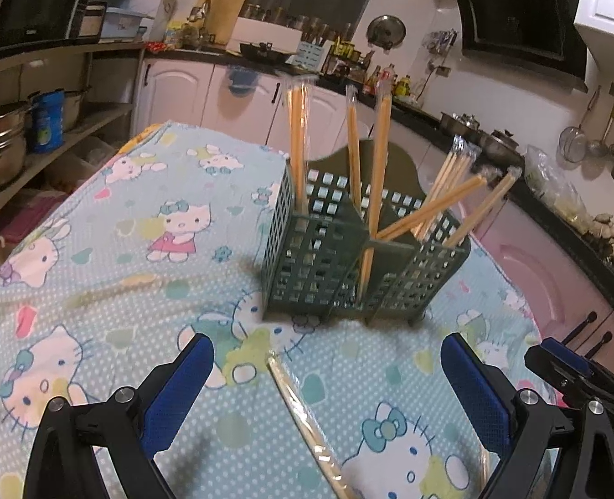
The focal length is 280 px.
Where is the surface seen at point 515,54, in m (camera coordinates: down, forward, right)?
(-1.005, 0.853, 1.014)

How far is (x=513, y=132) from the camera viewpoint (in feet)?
3.326

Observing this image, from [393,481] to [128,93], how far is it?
180.6cm

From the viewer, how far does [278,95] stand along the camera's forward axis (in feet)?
4.606

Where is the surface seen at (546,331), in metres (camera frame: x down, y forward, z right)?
(0.173, 0.425, 0.516)

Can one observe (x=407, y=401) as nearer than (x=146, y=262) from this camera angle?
Yes

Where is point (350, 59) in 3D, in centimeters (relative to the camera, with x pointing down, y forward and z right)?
(-139.5, 170.6, 29.4)

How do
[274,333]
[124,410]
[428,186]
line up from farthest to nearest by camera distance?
[428,186], [274,333], [124,410]

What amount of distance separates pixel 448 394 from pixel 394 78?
2.118 meters

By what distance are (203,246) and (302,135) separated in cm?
15.9

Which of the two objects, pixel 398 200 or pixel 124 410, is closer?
pixel 124 410

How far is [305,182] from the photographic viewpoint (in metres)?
0.230

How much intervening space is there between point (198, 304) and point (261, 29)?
6.861 ft

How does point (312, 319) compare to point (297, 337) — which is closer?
point (297, 337)

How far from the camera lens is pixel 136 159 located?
0.396 meters

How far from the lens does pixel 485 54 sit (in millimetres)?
1063

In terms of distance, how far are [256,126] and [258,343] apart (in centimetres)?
152.9

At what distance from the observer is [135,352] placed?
0.569ft

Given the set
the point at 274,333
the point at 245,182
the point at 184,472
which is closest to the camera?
the point at 184,472

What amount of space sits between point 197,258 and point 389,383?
0.727 ft

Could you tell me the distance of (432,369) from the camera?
248 millimetres

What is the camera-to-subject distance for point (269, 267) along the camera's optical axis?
250 millimetres

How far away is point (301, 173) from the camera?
0.224 m
